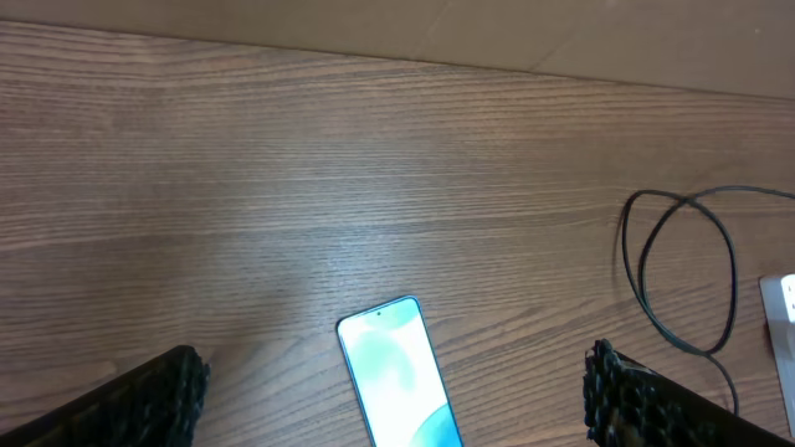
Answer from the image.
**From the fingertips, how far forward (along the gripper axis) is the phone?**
193 mm

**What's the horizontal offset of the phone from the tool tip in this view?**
8 mm left

